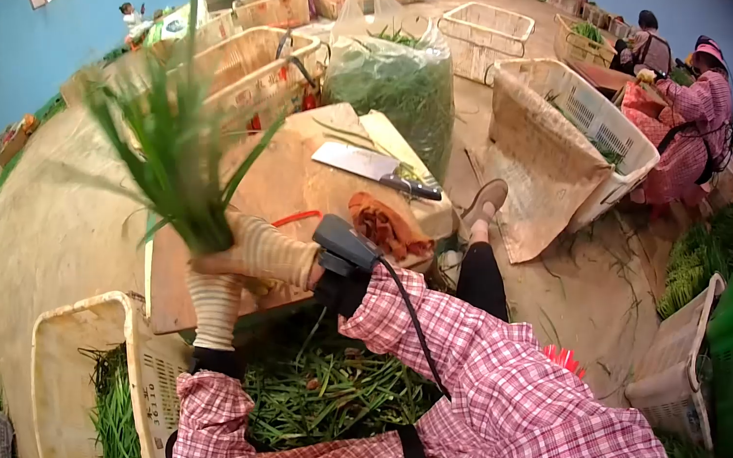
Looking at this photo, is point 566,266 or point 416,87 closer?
point 416,87

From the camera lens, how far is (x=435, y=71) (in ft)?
2.576

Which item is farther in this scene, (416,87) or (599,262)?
(599,262)

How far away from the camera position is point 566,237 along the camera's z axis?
959 millimetres

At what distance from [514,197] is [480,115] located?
0.571 metres

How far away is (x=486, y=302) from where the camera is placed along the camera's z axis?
80.4cm

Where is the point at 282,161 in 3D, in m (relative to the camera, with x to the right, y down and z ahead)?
(-0.185, -0.150, 0.636)

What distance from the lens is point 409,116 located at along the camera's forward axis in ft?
2.759

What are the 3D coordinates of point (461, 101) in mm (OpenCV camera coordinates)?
(528, -690, 1469)

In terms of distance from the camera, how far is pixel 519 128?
97.0cm

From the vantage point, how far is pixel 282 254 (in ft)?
0.993

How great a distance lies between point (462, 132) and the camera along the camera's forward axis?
50.50 inches

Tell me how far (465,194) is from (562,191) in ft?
1.217

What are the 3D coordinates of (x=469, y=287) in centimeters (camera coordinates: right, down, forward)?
(29.3, 16.5, 79.6)

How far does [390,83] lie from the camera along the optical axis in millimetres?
785

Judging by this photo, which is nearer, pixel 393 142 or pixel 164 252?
pixel 164 252

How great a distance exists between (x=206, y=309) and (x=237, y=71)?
1.134 m

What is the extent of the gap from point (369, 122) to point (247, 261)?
21.25 inches

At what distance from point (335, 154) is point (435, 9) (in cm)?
346.7

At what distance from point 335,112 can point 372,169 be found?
232 mm

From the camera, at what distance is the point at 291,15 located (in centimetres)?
218.8

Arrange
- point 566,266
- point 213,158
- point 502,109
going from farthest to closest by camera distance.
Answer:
point 502,109 → point 566,266 → point 213,158

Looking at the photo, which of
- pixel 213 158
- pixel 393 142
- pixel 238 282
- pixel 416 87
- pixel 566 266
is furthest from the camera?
pixel 566 266
